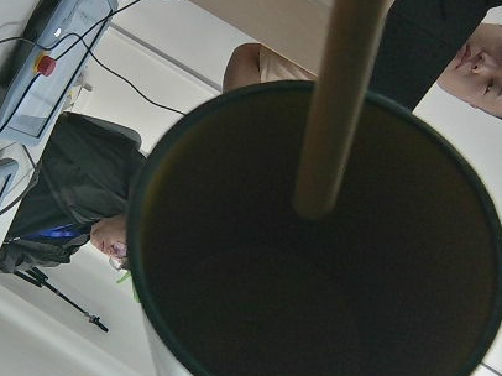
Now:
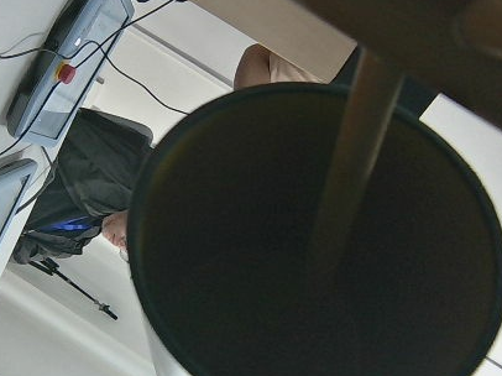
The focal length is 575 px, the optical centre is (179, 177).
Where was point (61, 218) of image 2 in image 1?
[47, 225]
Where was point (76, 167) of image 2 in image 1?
[62, 172]
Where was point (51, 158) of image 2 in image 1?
[34, 160]
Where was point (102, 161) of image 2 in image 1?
[88, 165]
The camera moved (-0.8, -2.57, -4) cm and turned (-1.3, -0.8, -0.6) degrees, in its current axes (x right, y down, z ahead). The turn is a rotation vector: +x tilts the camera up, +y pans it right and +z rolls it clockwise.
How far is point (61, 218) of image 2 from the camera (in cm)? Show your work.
In image 1: (47, 225)
Lens distortion: small
With the camera's turn undone = (47, 225) rotated by (1.3, 0.8, 0.6) degrees = (55, 210)
Parallax in y = 210 - 218 = -8 px, too small to triangulate
Depth by eye: about 169.7 cm
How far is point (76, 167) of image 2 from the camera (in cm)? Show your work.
In image 1: (62, 172)
Lens distortion: small
With the camera's turn undone = (62, 172) rotated by (1.3, 0.8, 0.6) degrees = (70, 158)
Parallax in y = 158 - 167 = -9 px, too small to triangulate
Depth by eye: about 161.5 cm
